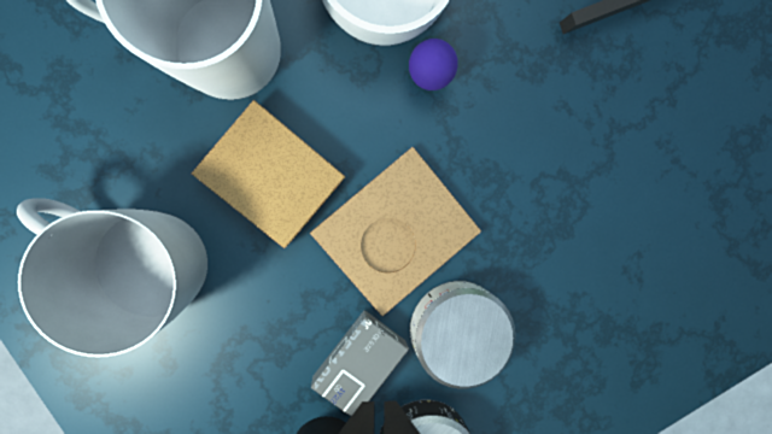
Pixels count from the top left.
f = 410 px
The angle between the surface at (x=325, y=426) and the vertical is 11°.
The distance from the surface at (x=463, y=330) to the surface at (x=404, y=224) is 10.0 cm.
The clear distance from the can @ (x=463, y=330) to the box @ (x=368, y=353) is 0.5 cm.
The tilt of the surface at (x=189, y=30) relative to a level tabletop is 0°.
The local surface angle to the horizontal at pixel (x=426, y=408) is 90°.
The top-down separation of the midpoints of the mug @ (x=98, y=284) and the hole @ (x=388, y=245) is 19.5 cm.
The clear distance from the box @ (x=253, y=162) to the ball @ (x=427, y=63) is 9.6 cm.
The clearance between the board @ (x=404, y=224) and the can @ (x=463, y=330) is 1.2 cm.
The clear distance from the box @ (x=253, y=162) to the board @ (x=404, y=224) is 0.8 cm.
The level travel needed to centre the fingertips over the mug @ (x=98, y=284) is 16.8 cm.
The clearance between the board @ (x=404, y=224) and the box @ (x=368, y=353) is 0.6 cm.
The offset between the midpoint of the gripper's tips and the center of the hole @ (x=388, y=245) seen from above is 3.2 cm.
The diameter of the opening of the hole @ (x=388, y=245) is 4.7 cm.
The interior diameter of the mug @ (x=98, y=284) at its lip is 9.3 cm.
